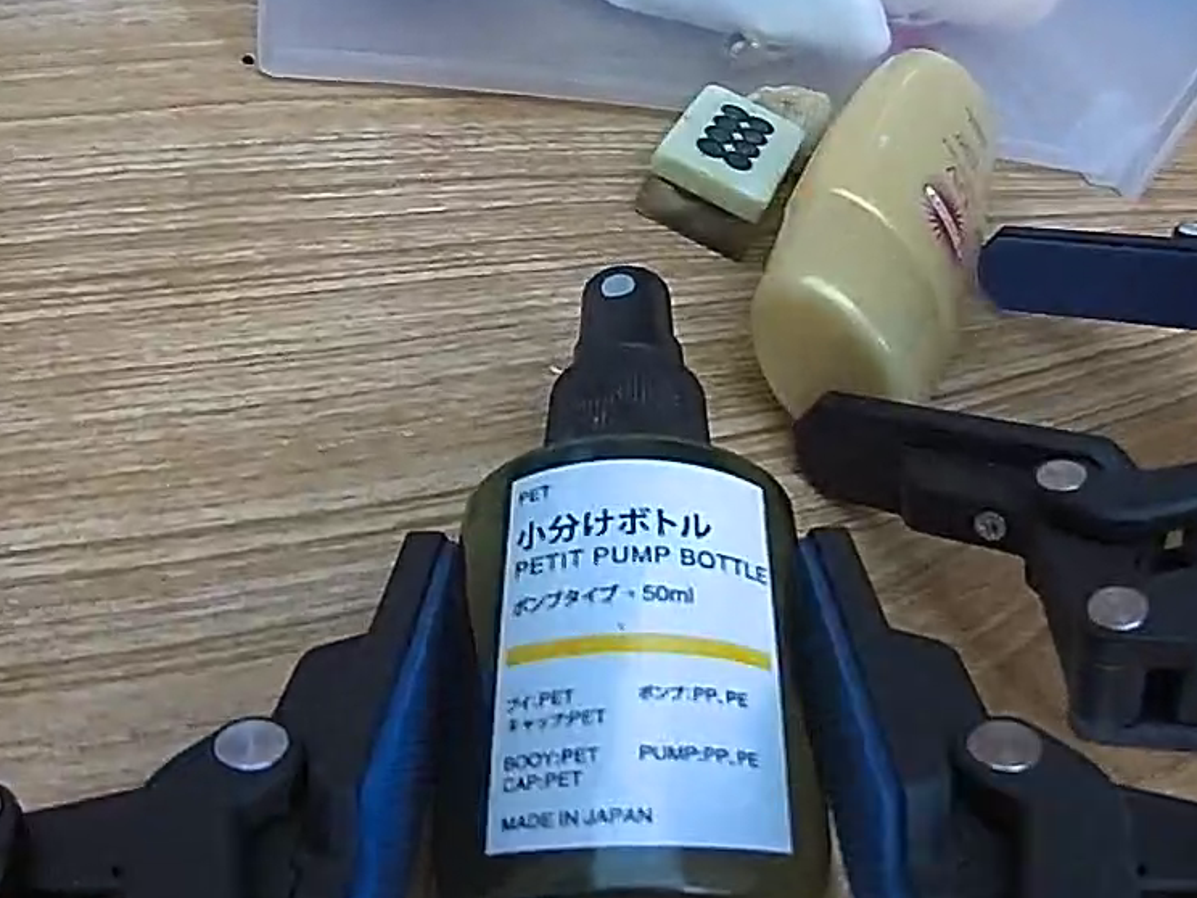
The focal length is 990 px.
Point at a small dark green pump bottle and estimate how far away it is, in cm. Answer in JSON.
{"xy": [628, 789], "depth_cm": 8.1}
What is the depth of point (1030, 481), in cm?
12.8
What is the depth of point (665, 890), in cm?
7.6
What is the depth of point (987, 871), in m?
0.066
